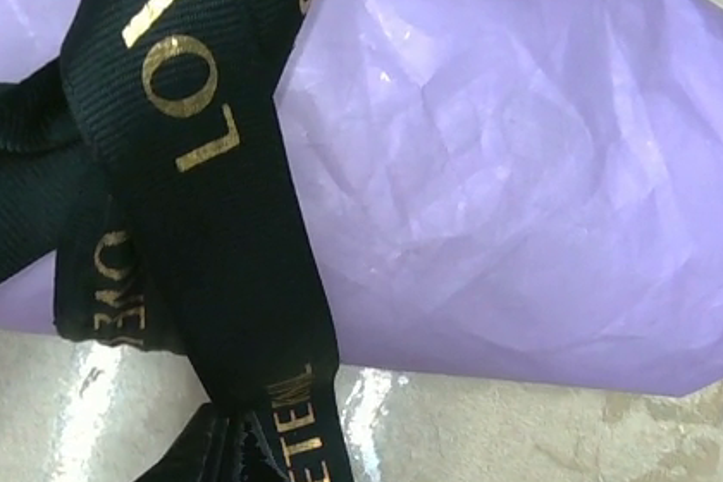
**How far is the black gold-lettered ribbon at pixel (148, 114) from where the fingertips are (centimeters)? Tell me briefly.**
Straight-line range from the fingertips to the black gold-lettered ribbon at pixel (148, 114): 7.9 centimeters.

